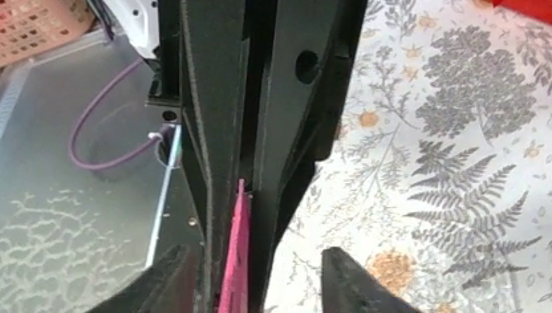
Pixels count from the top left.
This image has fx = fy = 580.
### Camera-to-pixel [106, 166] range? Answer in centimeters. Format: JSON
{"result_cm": 70.8}

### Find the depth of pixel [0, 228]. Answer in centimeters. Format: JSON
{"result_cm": 73.1}

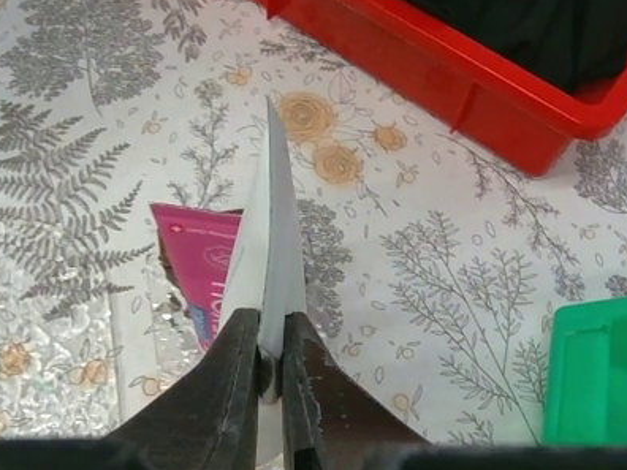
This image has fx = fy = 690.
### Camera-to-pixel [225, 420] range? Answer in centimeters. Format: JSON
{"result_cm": 8.6}

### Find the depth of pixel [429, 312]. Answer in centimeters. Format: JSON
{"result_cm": 37.4}

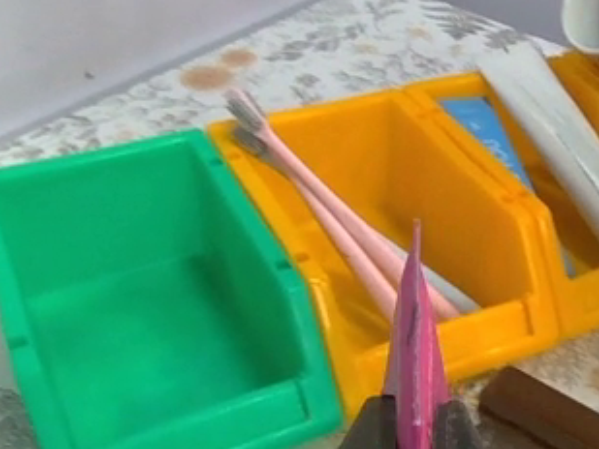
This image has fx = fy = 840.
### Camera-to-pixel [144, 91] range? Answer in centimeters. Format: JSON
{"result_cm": 66.0}

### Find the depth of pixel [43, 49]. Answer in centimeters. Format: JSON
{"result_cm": 63.8}

